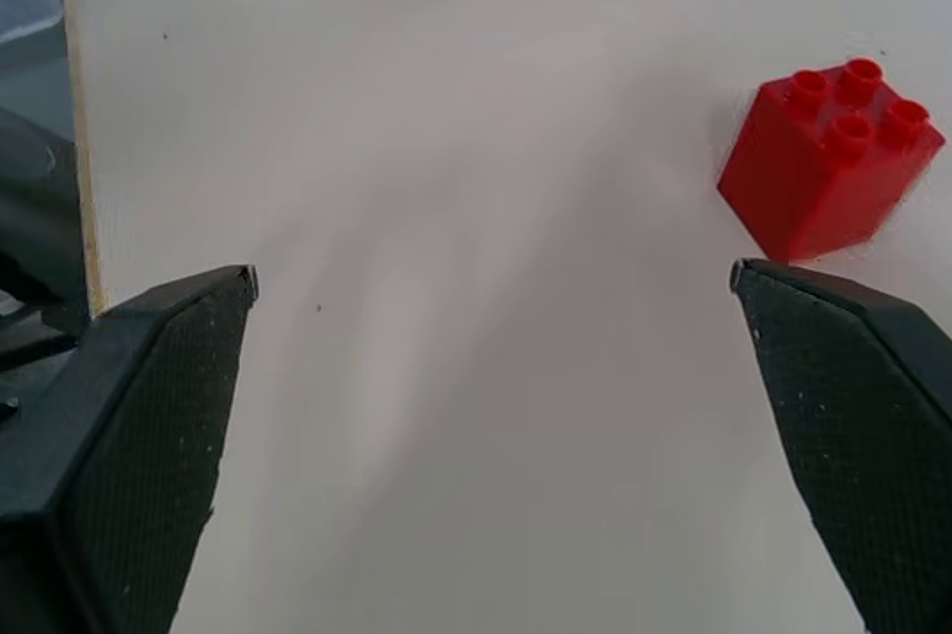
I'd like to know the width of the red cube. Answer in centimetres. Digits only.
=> 4.8
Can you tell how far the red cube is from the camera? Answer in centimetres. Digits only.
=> 15.8
